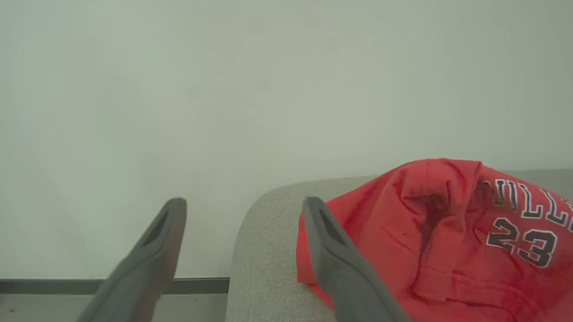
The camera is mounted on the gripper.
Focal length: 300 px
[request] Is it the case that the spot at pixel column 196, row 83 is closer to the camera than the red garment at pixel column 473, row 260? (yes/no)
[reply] no
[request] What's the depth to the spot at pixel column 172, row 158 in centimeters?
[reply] approximately 51.0 cm
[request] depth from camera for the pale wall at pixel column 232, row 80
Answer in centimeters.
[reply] approximately 46.1 cm
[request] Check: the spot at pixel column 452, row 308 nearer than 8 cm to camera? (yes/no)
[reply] no
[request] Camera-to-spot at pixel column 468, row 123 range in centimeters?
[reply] approximately 50.6 cm
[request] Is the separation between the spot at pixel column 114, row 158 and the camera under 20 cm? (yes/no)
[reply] no
